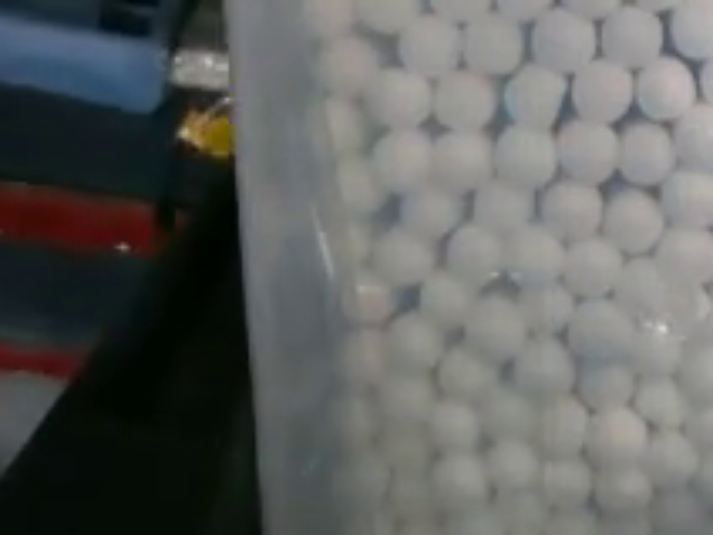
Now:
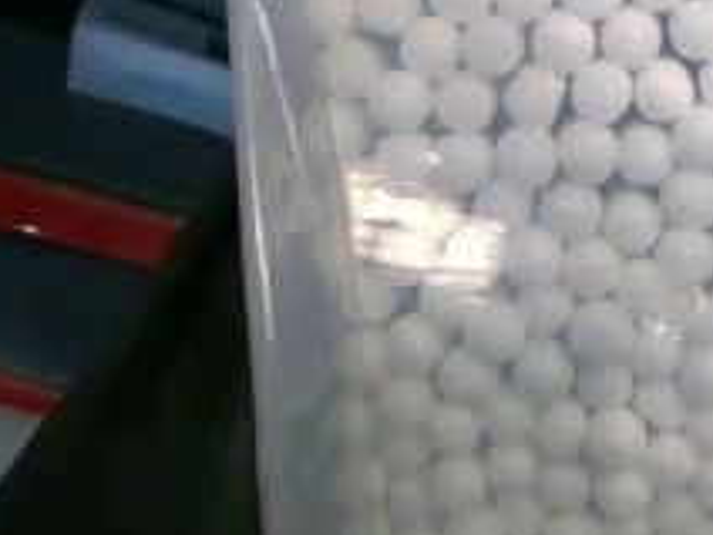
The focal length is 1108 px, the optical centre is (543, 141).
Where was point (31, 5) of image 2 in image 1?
out of view
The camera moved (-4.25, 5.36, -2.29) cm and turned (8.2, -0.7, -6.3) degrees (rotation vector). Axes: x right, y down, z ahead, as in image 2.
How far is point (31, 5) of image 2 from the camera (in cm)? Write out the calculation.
Match in image 1: out of view, so can't triangulate
Estimated depth ≈ 71.6 cm
